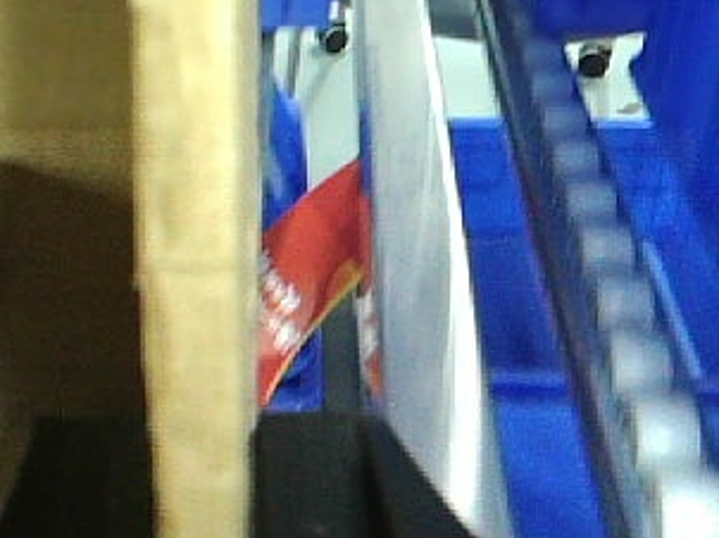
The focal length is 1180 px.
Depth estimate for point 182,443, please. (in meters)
0.081 meters

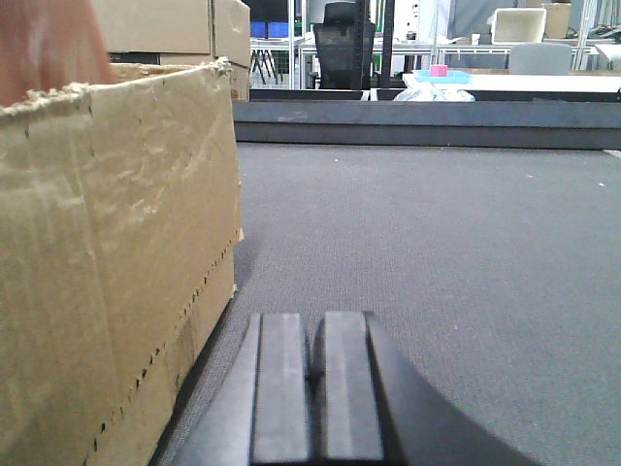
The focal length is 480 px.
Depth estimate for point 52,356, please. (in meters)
0.172 meters

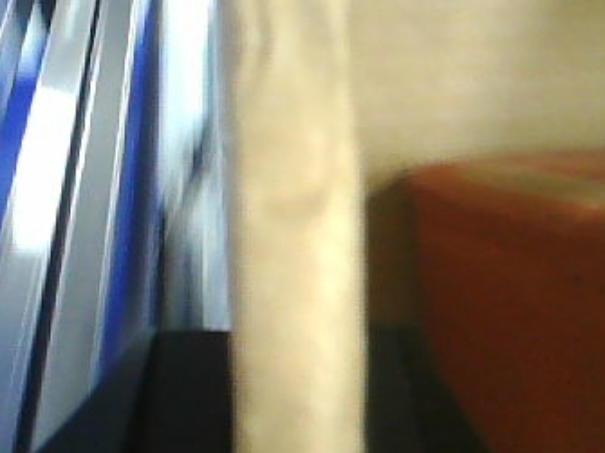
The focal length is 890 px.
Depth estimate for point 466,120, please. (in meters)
0.254 meters

